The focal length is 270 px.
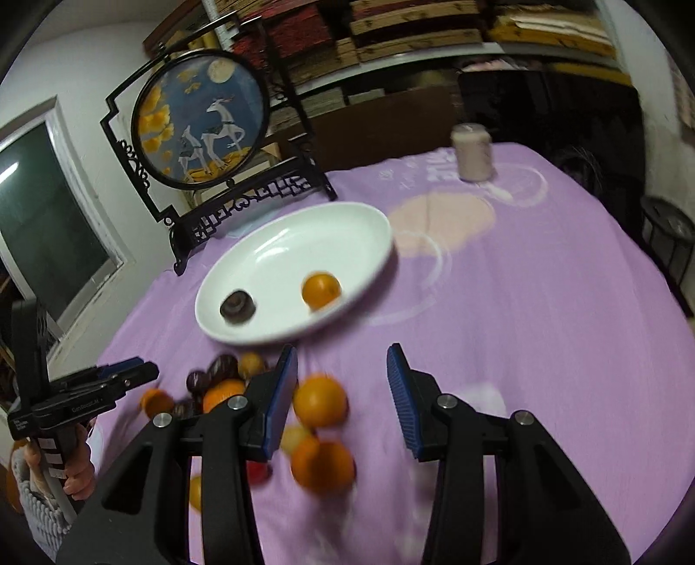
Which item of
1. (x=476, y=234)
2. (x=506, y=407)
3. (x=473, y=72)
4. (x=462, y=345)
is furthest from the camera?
(x=473, y=72)

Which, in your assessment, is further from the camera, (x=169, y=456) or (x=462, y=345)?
(x=462, y=345)

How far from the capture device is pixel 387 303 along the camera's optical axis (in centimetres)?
24.8

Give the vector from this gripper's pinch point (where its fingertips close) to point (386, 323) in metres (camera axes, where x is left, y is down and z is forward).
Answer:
(-0.036, -0.002, 0.100)

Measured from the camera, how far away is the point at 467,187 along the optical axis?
1.214 feet

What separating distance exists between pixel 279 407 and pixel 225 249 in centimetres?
48.7

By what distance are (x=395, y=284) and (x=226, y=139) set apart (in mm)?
447

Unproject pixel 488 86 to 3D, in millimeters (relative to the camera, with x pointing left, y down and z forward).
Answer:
(-534, -731, 675)

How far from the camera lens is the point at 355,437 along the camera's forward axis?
0.524 ft

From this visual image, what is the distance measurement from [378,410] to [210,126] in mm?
554

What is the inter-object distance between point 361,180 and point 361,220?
0.732 feet

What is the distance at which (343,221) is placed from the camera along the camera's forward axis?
14.53 inches

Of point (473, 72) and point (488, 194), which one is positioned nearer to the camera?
point (488, 194)

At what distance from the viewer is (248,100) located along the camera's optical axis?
0.41 meters

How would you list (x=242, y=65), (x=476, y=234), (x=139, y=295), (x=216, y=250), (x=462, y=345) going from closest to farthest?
(x=462, y=345)
(x=476, y=234)
(x=242, y=65)
(x=216, y=250)
(x=139, y=295)

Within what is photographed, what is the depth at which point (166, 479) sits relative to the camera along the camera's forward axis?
0.04 metres

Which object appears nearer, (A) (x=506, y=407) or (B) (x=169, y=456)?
(B) (x=169, y=456)

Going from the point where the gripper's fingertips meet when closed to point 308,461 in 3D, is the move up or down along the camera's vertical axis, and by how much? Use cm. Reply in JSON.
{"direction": "down", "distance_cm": 6.7}

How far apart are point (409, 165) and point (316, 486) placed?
55.9 centimetres

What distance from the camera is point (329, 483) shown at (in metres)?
0.12

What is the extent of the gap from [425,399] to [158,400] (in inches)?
10.04

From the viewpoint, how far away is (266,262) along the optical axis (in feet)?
1.24

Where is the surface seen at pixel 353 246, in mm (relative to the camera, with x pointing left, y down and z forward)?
(-12, -47, 329)

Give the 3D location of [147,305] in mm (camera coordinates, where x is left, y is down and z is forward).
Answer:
(413, 44, 452)

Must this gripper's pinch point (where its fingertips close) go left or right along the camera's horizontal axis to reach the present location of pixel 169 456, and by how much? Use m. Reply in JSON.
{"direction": "left", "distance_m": 0.049}

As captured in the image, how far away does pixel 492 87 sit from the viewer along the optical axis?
26.43 inches

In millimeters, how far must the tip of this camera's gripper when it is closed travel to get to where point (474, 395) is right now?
95
